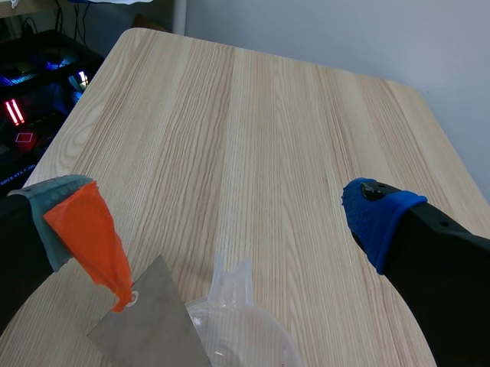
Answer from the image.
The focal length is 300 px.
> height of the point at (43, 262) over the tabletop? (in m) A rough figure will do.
0.19 m
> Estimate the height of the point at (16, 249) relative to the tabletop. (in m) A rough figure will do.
0.20 m
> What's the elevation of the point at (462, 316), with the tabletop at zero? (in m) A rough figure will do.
0.22 m
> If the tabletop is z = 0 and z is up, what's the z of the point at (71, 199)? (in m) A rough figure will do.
0.20 m
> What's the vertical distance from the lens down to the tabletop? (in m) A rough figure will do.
0.28 m
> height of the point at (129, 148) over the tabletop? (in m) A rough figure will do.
0.00 m
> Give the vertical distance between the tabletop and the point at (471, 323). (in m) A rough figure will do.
0.22 m
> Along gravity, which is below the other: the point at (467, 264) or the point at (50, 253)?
the point at (50, 253)
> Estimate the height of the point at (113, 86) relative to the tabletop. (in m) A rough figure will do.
0.00 m
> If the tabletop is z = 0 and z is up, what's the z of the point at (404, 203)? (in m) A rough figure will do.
0.22 m
